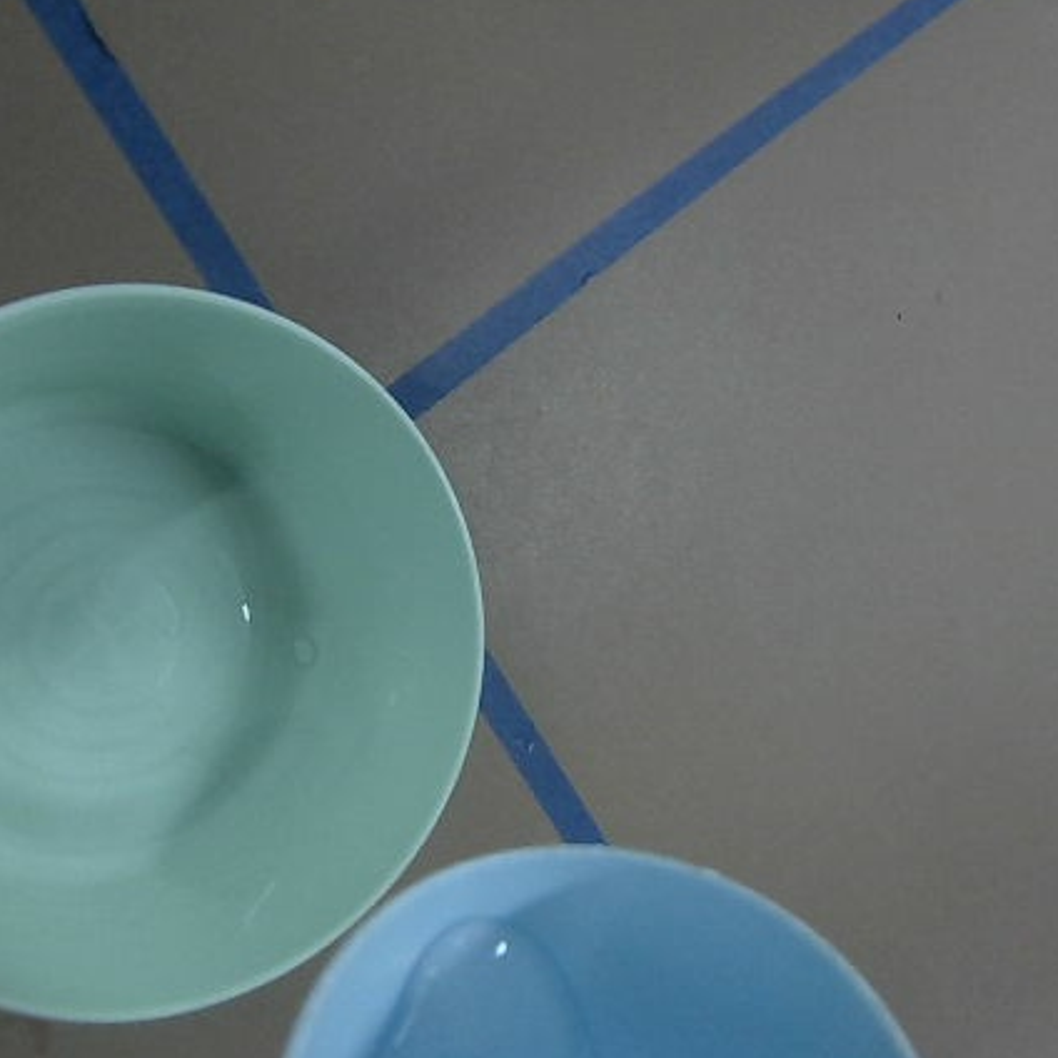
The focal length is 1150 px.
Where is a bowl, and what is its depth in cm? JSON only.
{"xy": [121, 652], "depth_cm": 22.6}
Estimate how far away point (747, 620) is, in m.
0.323
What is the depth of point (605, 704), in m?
0.296
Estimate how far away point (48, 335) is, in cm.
18.6
